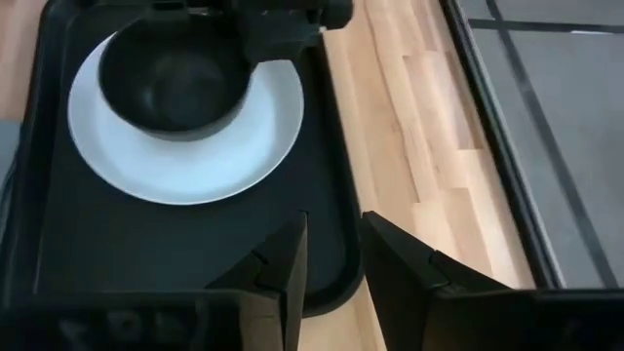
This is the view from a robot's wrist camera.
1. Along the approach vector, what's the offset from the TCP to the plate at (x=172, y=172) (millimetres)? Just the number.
237
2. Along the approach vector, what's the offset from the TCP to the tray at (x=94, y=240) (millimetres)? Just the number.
185
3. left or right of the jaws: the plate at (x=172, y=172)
left
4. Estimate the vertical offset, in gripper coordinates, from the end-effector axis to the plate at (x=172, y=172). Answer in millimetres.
66 down
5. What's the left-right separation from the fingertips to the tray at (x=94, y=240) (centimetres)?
23.5 to the left
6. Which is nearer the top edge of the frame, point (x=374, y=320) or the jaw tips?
the jaw tips
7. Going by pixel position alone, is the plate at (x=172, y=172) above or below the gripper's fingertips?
above
